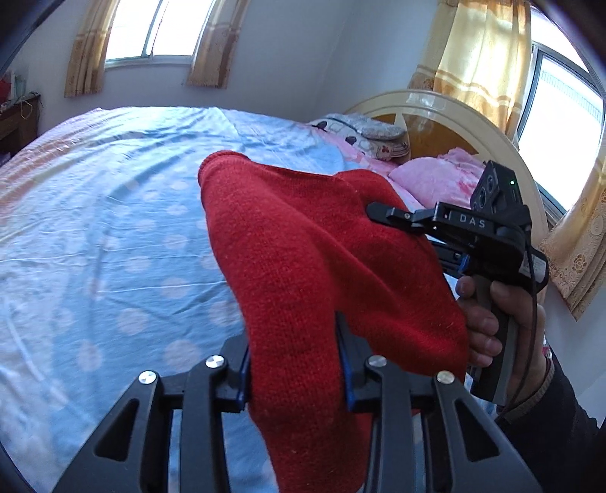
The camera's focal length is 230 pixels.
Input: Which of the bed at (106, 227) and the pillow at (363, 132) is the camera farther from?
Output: The pillow
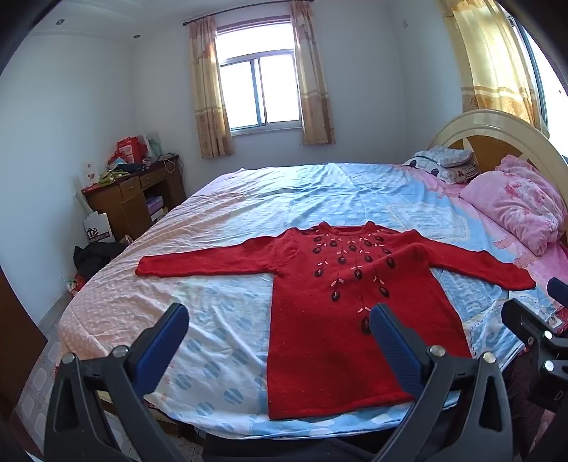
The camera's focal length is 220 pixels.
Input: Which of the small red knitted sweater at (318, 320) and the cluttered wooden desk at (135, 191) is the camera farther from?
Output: The cluttered wooden desk
